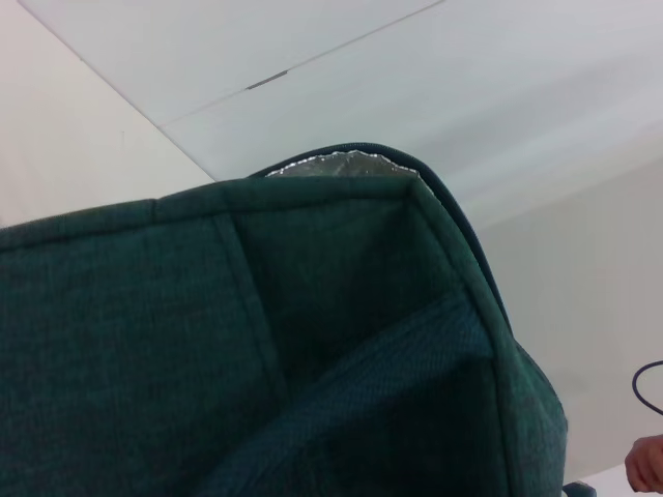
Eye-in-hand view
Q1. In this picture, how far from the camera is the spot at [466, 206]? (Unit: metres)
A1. 1.31 m

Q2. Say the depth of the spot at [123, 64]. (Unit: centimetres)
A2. 52 cm

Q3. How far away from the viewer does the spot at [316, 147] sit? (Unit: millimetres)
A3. 790 mm

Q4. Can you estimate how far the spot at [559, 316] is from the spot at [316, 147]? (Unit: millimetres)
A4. 997 mm

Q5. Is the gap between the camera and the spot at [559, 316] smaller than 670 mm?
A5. no

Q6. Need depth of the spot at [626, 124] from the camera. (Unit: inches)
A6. 45 in

